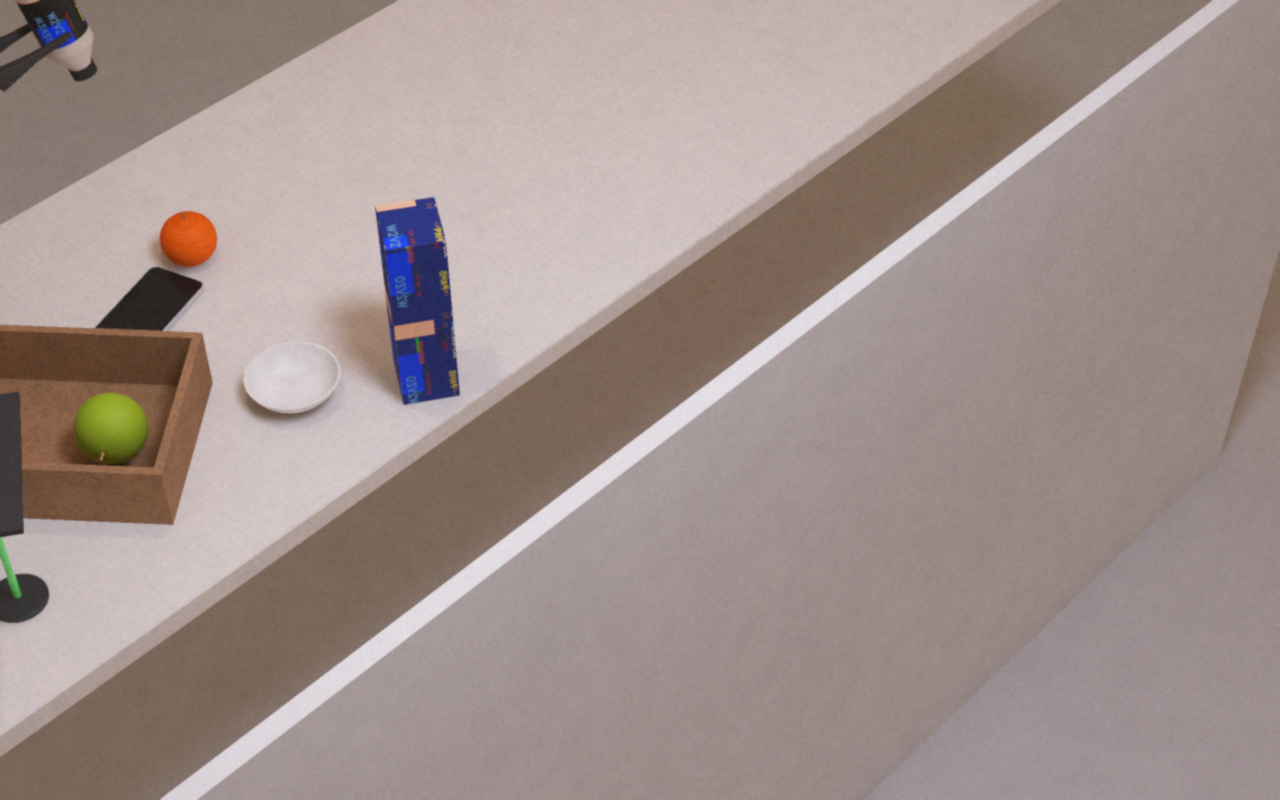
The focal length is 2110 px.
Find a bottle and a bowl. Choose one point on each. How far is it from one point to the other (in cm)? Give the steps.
Bottle: at (55, 25), depth ≈ 235.2 cm
Bowl: at (292, 376), depth ≈ 225.0 cm
Gap in the image plane ≈ 48.4 cm
Depth gap = 235.2 − 225.0 = 10.2 cm
Distance = √(gap in the image plane² + depth gap²) = √(48.4² + 10.2²) = 49.5 cm
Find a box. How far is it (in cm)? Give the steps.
Pixel: (418, 299)
Edge pixels: (387, 304), (450, 297)
Apparent size = √((450 − 387)² + (304 − 297)²) = 63 px
Physical size ≈ 6.3 cm
Distance from the camera = focal length × physical size ÷ apparent size = 2110 × 6.3 ÷ 63 = 211.0 cm
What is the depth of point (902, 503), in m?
2.326
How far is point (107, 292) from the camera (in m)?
2.348
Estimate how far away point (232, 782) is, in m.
1.613
